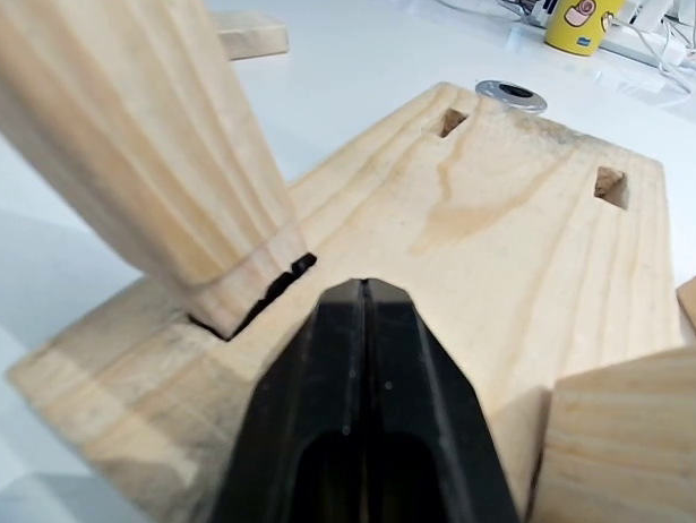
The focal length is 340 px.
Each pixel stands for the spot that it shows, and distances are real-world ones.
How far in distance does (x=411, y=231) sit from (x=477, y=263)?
26 mm

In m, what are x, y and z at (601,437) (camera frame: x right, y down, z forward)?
(0.054, 0.037, 0.070)

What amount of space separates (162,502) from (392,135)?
16.5cm

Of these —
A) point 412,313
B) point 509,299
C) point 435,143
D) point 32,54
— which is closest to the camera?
point 32,54

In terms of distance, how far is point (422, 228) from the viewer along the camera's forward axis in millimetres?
130

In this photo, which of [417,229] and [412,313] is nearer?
[412,313]

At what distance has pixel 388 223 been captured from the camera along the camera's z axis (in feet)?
0.424

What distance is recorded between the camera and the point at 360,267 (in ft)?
0.369

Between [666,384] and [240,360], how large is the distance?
0.092 meters

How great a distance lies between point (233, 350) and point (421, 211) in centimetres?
8.7

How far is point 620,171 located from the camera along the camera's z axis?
0.174 metres

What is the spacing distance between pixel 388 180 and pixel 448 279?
5.3 centimetres

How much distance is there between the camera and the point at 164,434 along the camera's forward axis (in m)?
0.072

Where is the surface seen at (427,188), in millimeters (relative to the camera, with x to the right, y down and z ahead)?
(33, -31, 146)

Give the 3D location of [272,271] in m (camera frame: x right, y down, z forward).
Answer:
(-0.021, 0.003, 0.097)

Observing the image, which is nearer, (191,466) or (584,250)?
(191,466)

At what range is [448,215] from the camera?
136mm

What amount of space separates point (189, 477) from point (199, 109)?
7.3 centimetres

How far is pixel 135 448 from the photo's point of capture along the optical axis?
0.070 m

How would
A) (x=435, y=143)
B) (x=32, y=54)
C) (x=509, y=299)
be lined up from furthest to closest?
(x=435, y=143) → (x=509, y=299) → (x=32, y=54)

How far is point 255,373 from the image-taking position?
0.085 m

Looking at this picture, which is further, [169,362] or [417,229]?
[417,229]

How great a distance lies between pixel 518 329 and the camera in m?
0.104
